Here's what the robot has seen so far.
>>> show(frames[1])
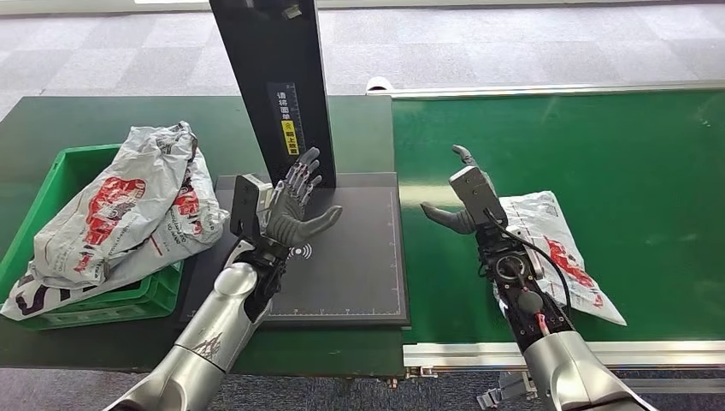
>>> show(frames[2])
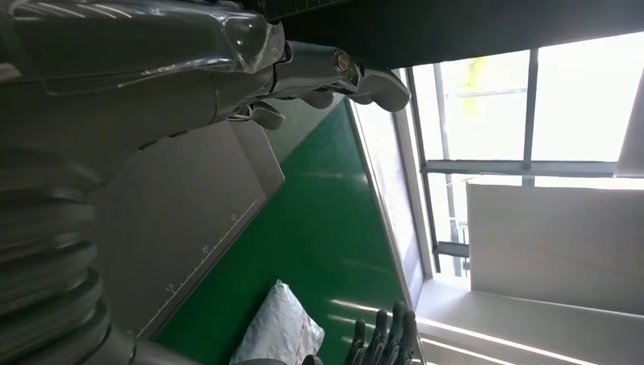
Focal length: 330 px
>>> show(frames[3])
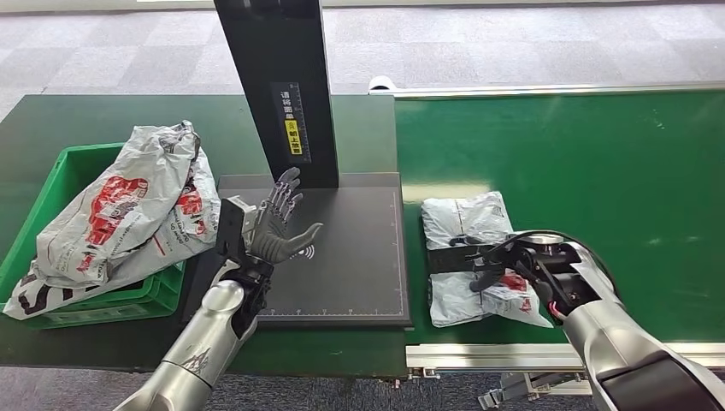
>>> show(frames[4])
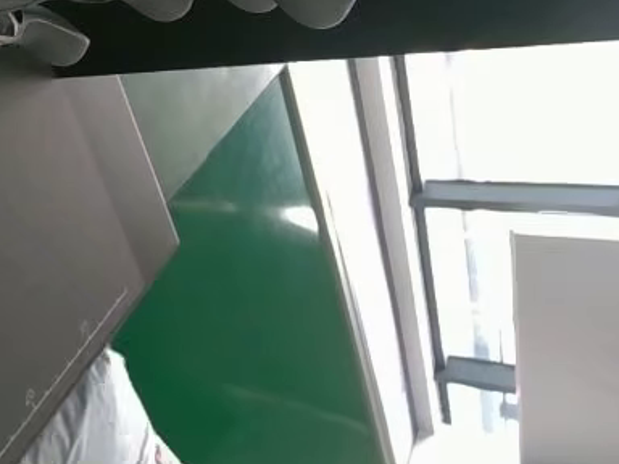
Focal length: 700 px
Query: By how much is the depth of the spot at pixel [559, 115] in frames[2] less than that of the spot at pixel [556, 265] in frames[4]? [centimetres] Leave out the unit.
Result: 61
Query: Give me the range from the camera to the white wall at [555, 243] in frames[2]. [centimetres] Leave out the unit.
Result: 240
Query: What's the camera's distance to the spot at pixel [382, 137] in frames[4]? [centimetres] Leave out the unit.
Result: 276
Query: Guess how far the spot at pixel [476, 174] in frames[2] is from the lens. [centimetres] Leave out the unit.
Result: 267
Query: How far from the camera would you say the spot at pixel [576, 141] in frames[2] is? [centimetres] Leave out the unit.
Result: 216
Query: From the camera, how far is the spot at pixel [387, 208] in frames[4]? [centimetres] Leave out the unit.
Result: 297
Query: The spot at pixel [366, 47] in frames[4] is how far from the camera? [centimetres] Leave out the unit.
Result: 26
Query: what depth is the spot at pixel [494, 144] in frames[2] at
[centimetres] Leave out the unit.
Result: 251
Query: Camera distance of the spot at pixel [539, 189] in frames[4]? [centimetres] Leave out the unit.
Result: 284
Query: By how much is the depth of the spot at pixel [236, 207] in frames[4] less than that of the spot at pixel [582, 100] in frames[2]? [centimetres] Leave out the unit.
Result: 139
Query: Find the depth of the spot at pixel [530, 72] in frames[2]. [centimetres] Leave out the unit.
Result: 205
